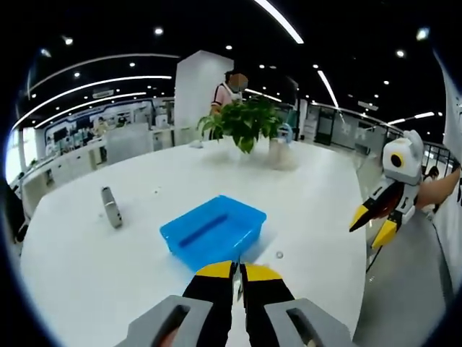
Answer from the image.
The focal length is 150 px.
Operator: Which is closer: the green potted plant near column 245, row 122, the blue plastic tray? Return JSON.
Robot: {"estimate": "blue plastic tray"}
